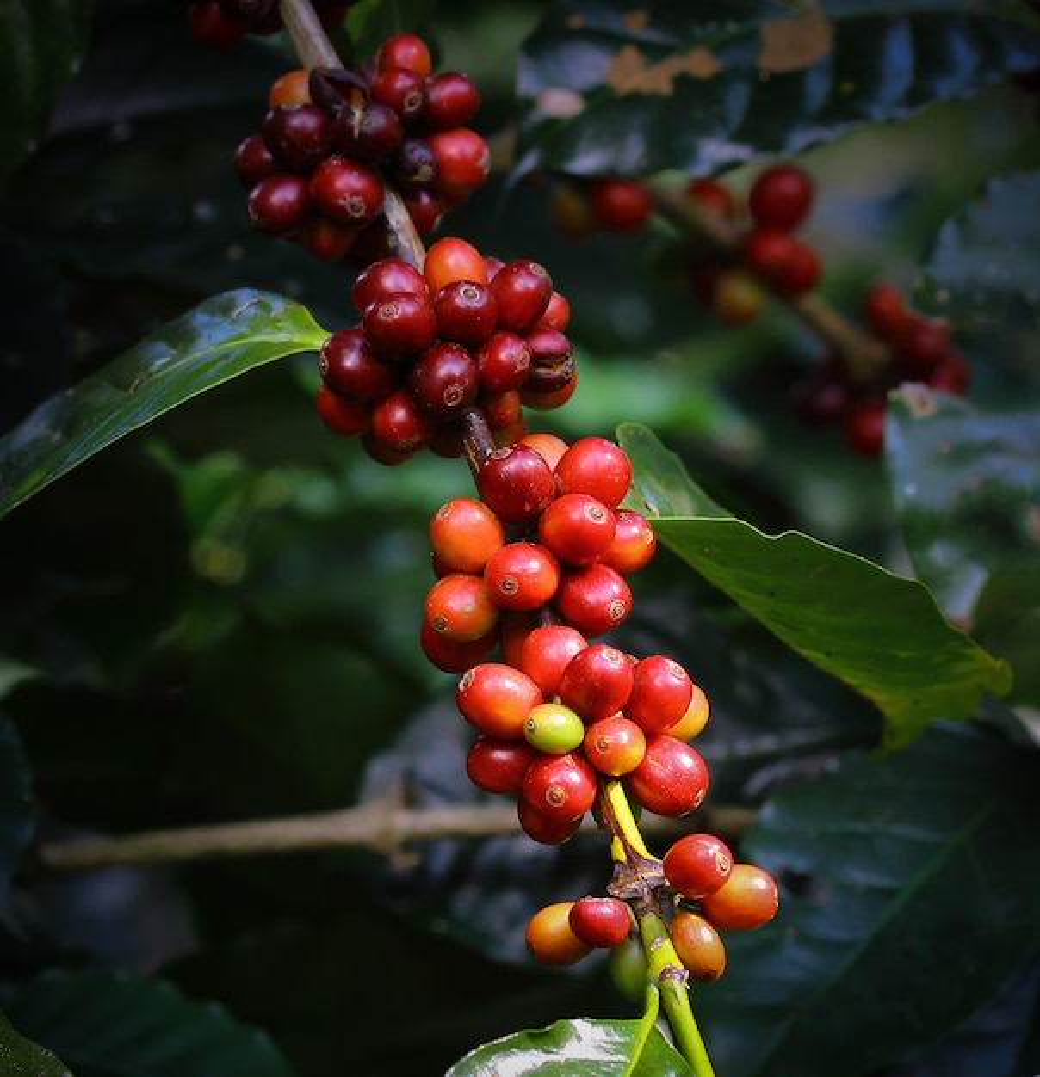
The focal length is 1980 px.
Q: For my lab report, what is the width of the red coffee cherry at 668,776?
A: 1.4 centimeters
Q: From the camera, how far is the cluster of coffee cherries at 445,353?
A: 35.4 centimeters
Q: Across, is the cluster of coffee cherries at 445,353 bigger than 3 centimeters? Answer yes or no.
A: Yes
